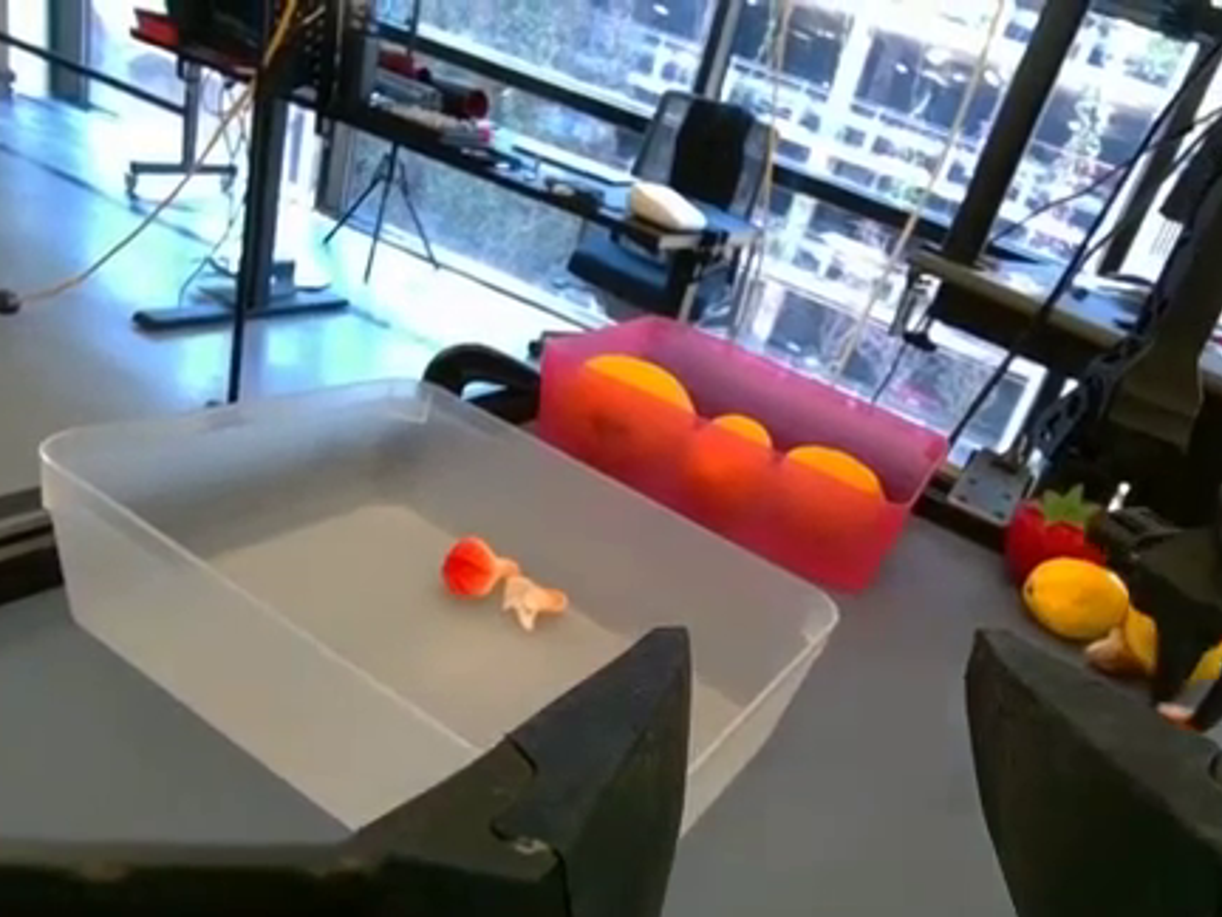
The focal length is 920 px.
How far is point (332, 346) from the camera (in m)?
2.854
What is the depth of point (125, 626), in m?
0.318
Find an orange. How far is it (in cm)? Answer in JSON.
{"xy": [731, 448], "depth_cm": 54.7}
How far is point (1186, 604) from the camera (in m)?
0.435
